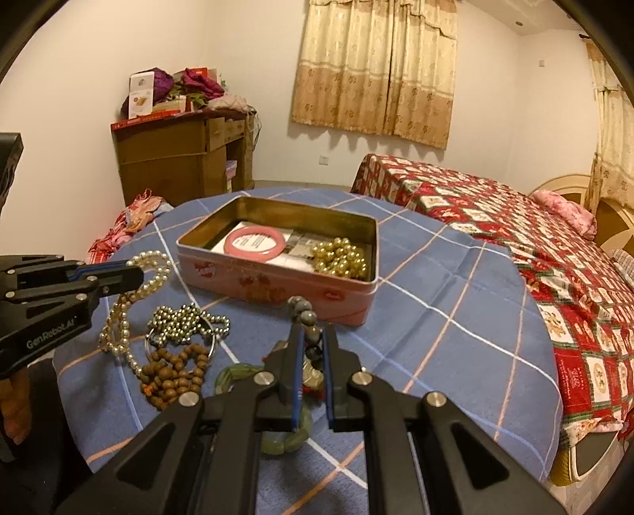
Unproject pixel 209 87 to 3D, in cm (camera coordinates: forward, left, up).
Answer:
(113.5, 64.4, 117.8)

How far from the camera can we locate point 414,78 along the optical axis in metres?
1.524

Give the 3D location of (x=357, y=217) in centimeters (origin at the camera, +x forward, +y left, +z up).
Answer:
(31.4, -6.4, 7.0)

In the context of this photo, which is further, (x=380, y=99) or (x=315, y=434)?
(x=380, y=99)

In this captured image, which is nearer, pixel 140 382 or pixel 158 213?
pixel 140 382

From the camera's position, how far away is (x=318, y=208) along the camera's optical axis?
32.1 cm

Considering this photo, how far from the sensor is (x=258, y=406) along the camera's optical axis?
65 mm

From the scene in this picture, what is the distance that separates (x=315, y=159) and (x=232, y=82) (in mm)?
1119

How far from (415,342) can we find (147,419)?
8.91 inches

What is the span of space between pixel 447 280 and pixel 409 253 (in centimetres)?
7.2

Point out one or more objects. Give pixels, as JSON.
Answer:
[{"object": "brown wooden bead string", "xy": [174, 372]}, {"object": "dark bead bracelet", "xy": [303, 312]}, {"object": "small silver bead chain", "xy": [185, 321]}]

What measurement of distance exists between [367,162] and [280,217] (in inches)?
45.83

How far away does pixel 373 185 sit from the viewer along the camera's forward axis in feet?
3.761

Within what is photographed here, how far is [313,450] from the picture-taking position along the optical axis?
12.1 centimetres

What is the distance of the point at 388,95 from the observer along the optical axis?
1680mm

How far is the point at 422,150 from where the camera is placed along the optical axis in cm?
202.2

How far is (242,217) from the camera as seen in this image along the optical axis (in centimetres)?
35.1

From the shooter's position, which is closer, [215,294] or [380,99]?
[215,294]
